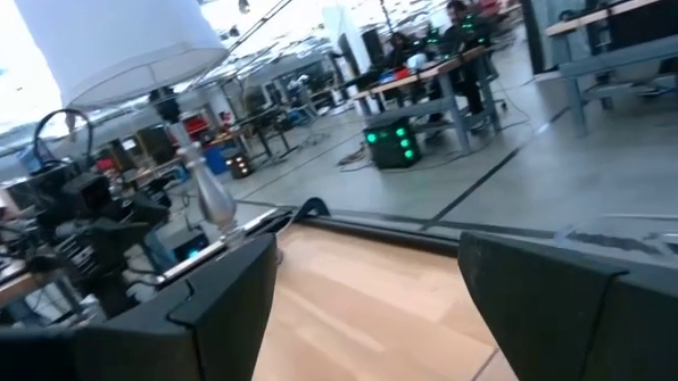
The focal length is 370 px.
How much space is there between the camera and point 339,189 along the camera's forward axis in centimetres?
401.1

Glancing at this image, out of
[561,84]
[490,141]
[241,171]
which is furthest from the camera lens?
[241,171]

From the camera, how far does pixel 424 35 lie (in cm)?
358.0

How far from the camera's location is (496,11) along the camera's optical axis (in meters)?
4.653

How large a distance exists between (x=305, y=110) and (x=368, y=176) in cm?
240.9

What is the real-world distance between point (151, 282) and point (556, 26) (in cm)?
296.0

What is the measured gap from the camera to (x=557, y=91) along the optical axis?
4129 mm

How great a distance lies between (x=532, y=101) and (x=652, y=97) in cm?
126.5

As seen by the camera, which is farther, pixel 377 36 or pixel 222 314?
pixel 377 36

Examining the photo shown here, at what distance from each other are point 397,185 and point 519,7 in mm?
2946

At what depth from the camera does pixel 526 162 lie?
2.797 m

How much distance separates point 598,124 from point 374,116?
79.65 inches

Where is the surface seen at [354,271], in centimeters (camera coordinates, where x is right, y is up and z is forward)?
(2.2, -11.5, 53.1)

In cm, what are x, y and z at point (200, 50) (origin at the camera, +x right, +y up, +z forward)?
(-21.3, 21.5, 56.5)

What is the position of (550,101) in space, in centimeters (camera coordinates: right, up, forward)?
(224.4, 94.4, 391.4)

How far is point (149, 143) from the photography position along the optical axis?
4.648 m

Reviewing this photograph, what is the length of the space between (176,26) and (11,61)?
16.892 ft

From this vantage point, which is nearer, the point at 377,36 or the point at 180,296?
the point at 180,296

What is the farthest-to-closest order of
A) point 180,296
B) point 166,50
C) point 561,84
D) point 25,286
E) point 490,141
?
point 561,84, point 490,141, point 25,286, point 166,50, point 180,296

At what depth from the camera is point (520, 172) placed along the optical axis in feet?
8.748

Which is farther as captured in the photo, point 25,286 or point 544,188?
point 544,188

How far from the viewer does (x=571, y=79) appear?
9.105 ft

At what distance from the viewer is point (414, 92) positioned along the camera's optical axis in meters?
3.912
